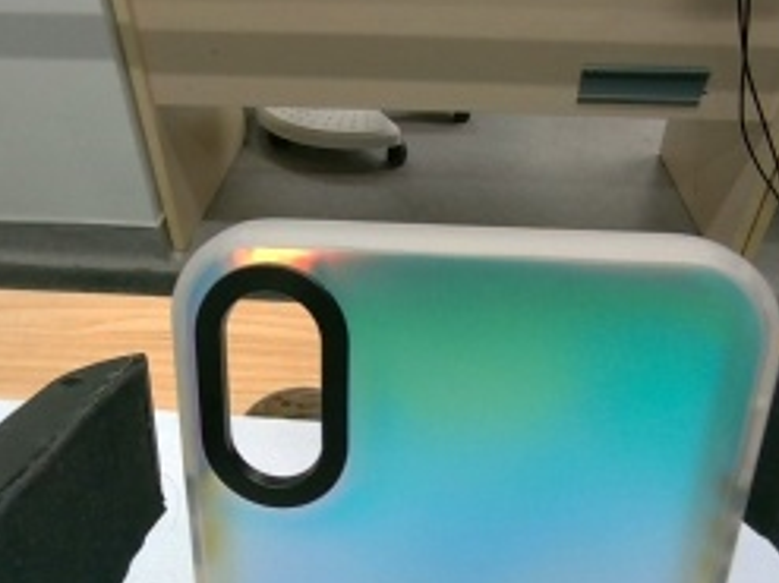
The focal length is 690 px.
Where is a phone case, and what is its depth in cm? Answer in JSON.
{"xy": [471, 575], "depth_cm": 8.3}
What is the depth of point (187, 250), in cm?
150.4
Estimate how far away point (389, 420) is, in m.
0.07
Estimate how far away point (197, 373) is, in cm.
7.3
